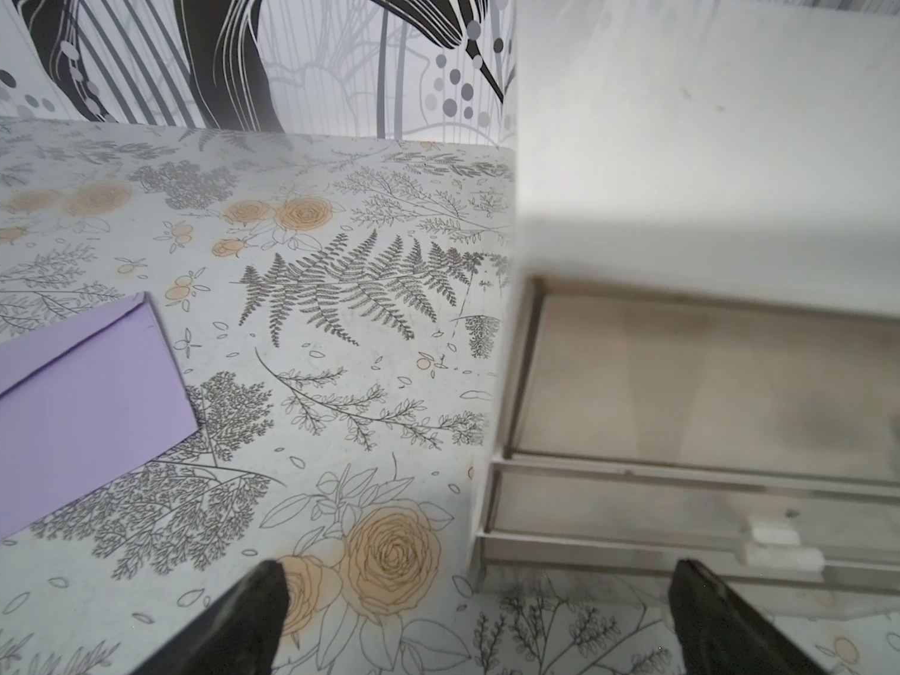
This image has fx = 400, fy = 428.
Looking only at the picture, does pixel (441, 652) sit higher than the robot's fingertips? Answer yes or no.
no

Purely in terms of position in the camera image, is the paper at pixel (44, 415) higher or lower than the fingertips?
higher

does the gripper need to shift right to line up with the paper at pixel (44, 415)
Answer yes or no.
no

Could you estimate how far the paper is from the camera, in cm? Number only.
18.7

